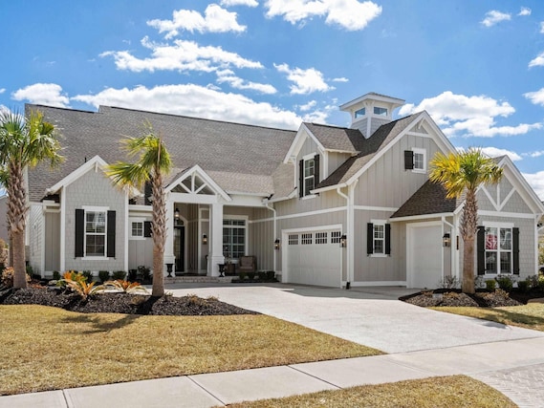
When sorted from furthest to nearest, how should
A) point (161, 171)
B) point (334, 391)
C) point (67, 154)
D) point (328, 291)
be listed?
1. point (67, 154)
2. point (328, 291)
3. point (161, 171)
4. point (334, 391)

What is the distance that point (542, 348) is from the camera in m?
10.0

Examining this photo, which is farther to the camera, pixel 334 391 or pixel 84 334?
pixel 84 334

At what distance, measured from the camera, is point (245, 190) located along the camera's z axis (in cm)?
2501

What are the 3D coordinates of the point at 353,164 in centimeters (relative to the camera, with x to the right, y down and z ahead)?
(314, -151, 2153)

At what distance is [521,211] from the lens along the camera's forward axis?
20.7 metres

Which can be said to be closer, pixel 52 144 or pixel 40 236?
pixel 52 144

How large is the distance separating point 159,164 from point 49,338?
18.2 ft

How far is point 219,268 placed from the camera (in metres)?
23.3

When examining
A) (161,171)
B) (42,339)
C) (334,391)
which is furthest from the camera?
(161,171)

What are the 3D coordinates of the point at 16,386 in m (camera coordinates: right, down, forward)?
(-3.09, 2.21, 6.71)

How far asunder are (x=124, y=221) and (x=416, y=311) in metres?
11.7

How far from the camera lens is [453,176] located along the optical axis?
16401 millimetres

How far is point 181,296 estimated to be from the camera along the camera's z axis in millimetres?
15192

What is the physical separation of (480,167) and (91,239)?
13.7 metres

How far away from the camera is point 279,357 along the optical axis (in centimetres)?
857

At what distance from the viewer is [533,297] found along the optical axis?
1736cm

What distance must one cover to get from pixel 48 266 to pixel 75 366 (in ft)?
46.7

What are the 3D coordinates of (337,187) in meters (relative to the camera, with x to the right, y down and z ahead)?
(2.40, -0.60, 20.57)

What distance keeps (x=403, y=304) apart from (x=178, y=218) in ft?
44.8

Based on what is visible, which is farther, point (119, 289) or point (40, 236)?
point (40, 236)

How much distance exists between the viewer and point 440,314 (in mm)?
13571

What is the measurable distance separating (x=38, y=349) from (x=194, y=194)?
14708 millimetres
